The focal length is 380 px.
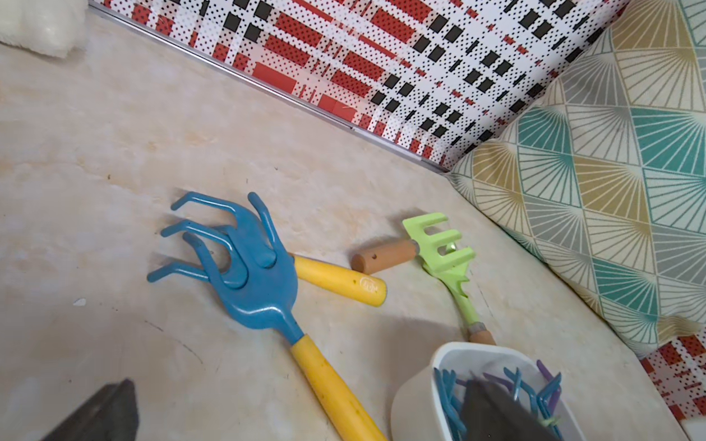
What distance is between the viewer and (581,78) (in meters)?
0.58

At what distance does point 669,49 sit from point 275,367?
1.904ft

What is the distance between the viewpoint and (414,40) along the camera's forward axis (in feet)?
1.82

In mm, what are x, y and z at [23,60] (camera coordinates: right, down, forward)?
(-289, -131, 282)

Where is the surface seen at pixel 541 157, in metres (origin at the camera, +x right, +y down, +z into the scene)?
(0.270, -0.089, 0.599)

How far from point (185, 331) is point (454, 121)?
0.57 metres

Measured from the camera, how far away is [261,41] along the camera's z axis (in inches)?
19.98

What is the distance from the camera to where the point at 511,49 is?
23.49 inches

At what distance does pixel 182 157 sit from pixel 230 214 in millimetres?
70

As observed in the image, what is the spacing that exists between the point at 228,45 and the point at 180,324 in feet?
1.28

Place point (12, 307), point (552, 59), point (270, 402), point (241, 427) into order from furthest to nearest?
point (552, 59) → point (270, 402) → point (241, 427) → point (12, 307)

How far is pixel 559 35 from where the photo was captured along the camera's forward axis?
59.3 centimetres

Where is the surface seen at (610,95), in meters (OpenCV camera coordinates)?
(0.336, -0.159, 0.549)

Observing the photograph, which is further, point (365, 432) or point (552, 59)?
point (552, 59)

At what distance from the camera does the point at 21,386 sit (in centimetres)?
18.4

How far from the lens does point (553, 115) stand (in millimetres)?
598

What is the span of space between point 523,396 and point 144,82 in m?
0.44

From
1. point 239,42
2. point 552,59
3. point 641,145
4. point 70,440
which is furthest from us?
point 552,59

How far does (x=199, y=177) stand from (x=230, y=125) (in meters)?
0.09

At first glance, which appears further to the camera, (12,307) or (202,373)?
(202,373)

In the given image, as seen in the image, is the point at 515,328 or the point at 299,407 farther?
the point at 515,328

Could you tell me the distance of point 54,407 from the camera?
18.8 cm

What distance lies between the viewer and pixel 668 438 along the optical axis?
0.60 metres
